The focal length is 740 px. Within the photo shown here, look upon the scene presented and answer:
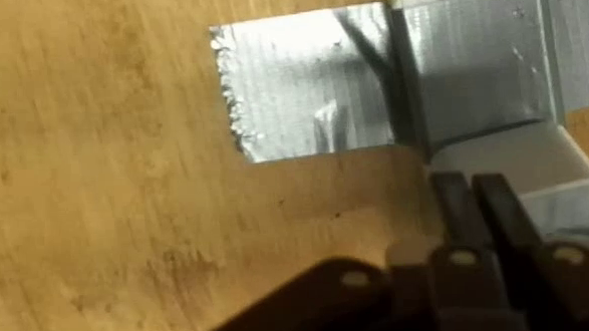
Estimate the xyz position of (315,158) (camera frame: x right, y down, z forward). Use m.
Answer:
(0.008, -0.002, 0.258)

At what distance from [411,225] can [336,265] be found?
0.145 metres

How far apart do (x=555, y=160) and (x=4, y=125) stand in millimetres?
187

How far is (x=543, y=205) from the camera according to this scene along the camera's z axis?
0.573 ft

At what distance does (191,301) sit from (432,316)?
191mm

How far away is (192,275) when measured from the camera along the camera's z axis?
10.92 inches

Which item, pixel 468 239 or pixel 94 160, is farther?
pixel 94 160

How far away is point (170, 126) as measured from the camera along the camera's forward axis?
0.260 metres

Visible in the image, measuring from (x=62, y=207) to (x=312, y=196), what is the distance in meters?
0.091

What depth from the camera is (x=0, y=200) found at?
10.91 inches

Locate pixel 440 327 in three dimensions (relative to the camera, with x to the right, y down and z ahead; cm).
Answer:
(2.0, 2.2, 9.7)

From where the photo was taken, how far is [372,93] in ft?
0.813

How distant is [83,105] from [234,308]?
0.091 meters

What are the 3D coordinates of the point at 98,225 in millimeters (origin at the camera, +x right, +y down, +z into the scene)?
(-71, 22, 276)

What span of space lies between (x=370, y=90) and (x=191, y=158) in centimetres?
6.8

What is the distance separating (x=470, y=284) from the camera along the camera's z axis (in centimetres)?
11.6

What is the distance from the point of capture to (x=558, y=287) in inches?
4.58

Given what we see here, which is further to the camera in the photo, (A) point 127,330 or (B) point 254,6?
(A) point 127,330

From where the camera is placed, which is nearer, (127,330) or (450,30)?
(450,30)

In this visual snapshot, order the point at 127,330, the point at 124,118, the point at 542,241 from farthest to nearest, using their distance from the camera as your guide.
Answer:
the point at 127,330, the point at 124,118, the point at 542,241

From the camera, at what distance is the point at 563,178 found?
179 mm

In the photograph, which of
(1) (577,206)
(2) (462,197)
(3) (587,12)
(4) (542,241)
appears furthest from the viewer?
(3) (587,12)

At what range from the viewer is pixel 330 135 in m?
0.254
